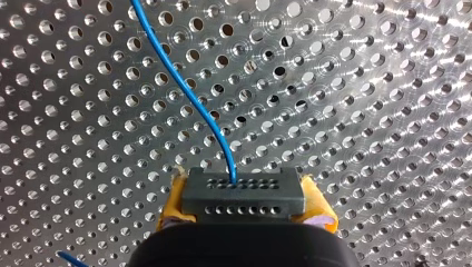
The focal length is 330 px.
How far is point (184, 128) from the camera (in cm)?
24.9
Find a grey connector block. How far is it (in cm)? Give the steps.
Position in the image: (264, 199)
Opposite edges: (183, 195), (303, 195)
Size in the image = 303 − 183 = 120 px
True size ≈ 4.0 cm
Distance = focal length × true size / size in the image = 330 × 4.0 / 120 = 11.0 cm
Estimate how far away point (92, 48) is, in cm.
23.2
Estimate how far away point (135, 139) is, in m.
0.256
